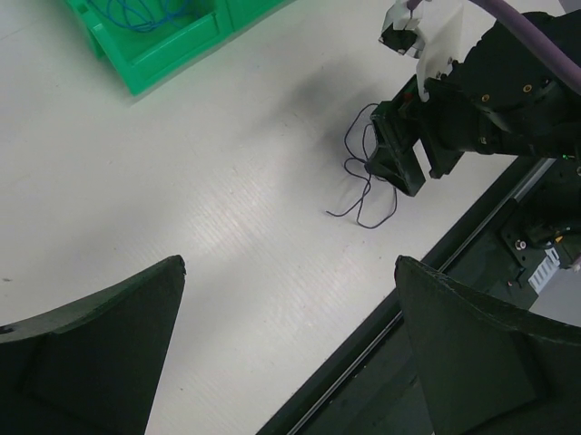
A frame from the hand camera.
Q1. Could you estimate how much farther the surface at [139, 357] is from the camera than the surface at [42, 335] (m)? Roughly is fine.
A1. roughly 0.04 m

Q2. Could you estimate how much farther the surface at [529, 179] is from the camera than the surface at [467, 102] (m)? Roughly is fine.
A2. roughly 0.23 m

Q3. Could you estimate how much farther the surface at [315, 218] is from the camera than the surface at [482, 43] (m)? Roughly is fine.
A3. roughly 0.19 m

Q4. Work out how far the surface at [299, 270] is from the surface at [482, 43]. Give it in m. Roughly is fine.
A4. roughly 0.26 m

Q5. Distance, the surface at [315, 218] to the surface at [529, 179] (m)? Roughly is fine.
A5. roughly 0.34 m

Q6. Give the depth of the surface at [299, 270] relative to the camera. Give it in m. Roughly is fine.
A6. roughly 0.39 m

Q7. How far do you reckon the surface at [42, 335] is from the surface at [467, 102] (m)? Roughly is fine.
A7. roughly 0.31 m

